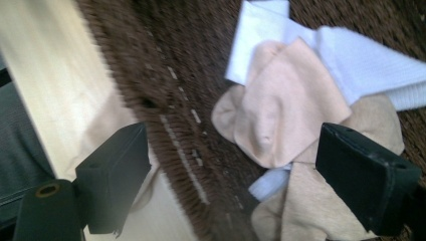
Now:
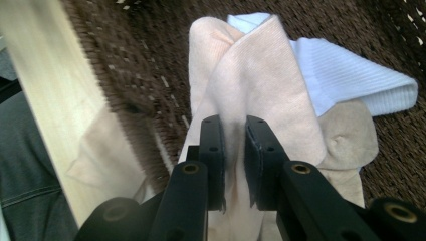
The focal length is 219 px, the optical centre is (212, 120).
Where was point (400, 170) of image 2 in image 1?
[422, 166]
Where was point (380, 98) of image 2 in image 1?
[405, 92]
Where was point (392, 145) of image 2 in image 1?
[414, 140]
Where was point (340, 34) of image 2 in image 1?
[361, 23]
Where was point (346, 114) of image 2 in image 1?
[371, 109]
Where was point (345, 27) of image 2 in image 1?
[367, 16]
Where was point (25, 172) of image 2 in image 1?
[17, 169]
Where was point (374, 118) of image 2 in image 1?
[397, 113]
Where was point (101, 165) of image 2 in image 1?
hidden
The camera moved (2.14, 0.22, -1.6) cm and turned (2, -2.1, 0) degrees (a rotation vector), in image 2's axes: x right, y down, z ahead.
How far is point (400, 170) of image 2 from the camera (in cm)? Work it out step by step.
Match in image 1: (422, 166)
Lens distortion: small
With the camera's turn undone = (422, 166) rotated by (-2, 2.1, 0) degrees = (440, 176)
Parallax in x = 440 - 400 = 40 px
Pixels from centre = 440 - 212 = 228 px
Depth = (focal length * move right - pixels from centre * move ahead) / parallax = (219 * 2.14 - 228 * (-1.6)) / 40 = (468.66 - (-364.8)) / 40 = 833.46 / 40 = 20.8 cm
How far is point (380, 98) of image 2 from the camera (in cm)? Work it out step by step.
Match in image 1: (405, 92)
Lens distortion: small
With the camera's turn undone = (405, 92) rotated by (-2, 2.1, 0) degrees = (419, 99)
Parallax in x = 419 - 380 = 39 px
Pixels from centre = 419 - 212 = 207 px
Depth = (focal length * move right - pixels from centre * move ahead) / parallax = (219 * 2.14 - 207 * (-1.6)) / 39 = (468.66 - (-331.2)) / 39 = 799.86 / 39 = 20.5 cm
